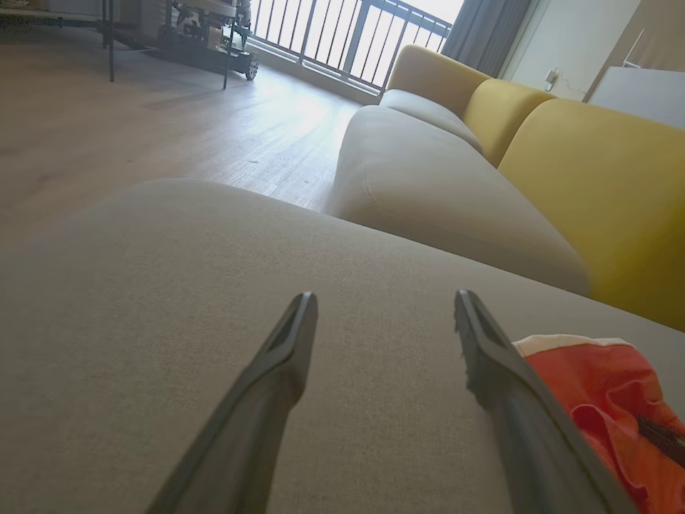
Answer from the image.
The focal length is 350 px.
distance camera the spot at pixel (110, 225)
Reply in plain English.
Estimated at 33 cm.
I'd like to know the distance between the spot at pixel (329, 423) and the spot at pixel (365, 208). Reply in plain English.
48 cm or so.
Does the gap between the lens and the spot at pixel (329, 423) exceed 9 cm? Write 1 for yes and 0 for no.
1
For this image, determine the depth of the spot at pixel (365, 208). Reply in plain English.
Maybe 64 cm.
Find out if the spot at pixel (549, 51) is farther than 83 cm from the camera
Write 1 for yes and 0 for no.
1
